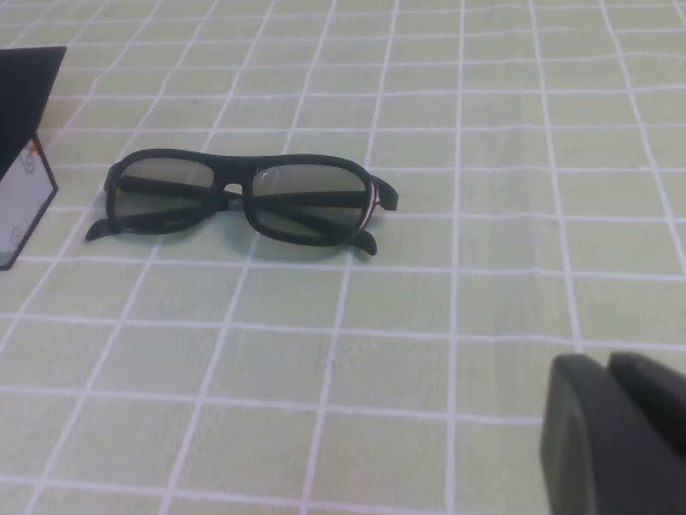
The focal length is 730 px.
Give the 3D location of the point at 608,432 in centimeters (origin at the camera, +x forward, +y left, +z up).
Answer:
(8.6, -3.1, -2.0)

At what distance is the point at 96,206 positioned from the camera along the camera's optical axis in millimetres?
399

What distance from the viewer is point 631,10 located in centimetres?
52.1

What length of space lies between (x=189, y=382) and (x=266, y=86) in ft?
0.820

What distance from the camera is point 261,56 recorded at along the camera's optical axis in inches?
20.46

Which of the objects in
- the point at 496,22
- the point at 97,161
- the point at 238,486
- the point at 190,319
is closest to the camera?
the point at 238,486

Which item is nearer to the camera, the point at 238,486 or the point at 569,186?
the point at 238,486

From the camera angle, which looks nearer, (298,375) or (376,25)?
(298,375)

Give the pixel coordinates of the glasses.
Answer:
(245,195)

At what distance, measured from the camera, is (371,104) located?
0.457 meters

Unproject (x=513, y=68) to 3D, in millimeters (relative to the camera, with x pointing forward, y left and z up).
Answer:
(474, -108, 120)

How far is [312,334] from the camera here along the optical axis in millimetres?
312

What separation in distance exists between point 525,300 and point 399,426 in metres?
0.084

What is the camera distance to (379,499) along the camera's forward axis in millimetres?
250

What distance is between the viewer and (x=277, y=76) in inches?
19.47

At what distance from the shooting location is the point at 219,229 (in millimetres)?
373

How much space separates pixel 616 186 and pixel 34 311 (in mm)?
287

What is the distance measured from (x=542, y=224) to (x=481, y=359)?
0.092m
